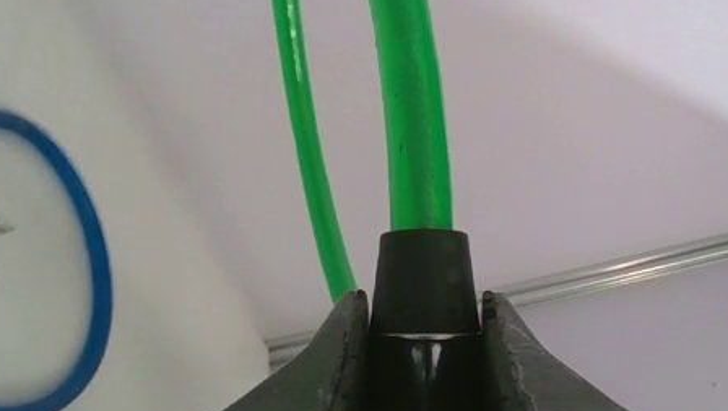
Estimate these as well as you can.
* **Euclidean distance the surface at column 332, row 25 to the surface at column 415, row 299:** 0.533 metres
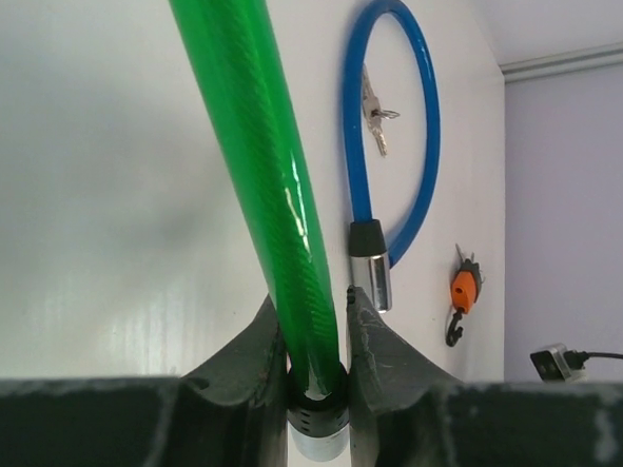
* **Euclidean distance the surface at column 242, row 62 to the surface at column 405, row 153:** 0.347 metres
